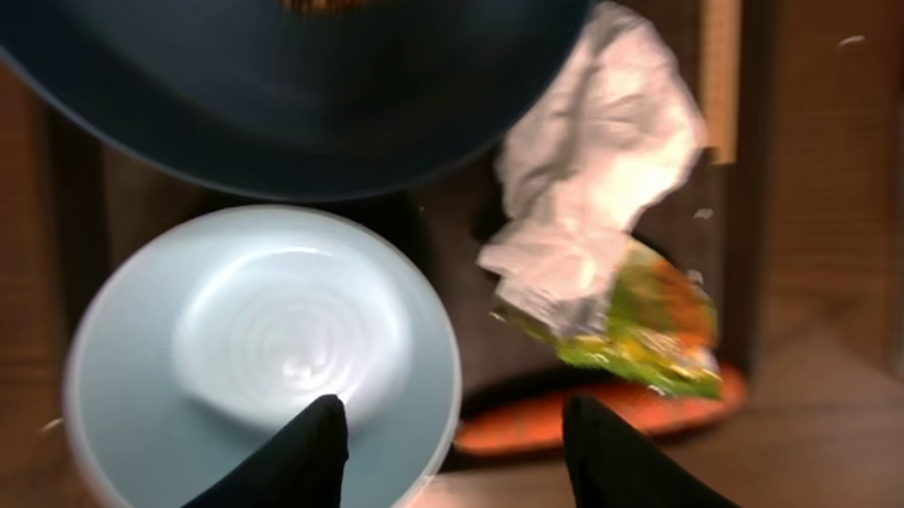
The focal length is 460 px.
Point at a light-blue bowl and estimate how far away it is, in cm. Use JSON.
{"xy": [269, 309], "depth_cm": 18.7}
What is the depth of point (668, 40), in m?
0.211
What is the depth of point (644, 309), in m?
0.196
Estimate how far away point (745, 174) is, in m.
0.222
